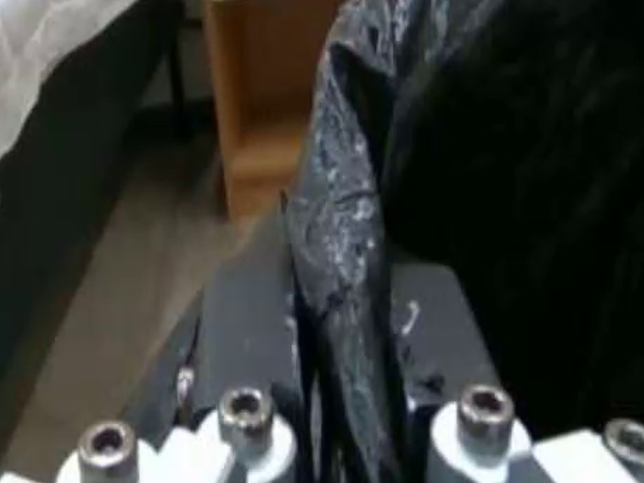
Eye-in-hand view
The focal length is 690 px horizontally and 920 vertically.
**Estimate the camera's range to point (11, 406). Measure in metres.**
0.842

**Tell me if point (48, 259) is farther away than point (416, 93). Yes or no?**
yes

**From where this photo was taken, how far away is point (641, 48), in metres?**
0.189

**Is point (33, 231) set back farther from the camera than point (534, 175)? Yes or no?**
yes

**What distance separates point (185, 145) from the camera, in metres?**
1.428

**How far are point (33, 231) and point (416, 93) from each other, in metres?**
0.539

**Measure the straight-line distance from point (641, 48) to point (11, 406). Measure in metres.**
0.836

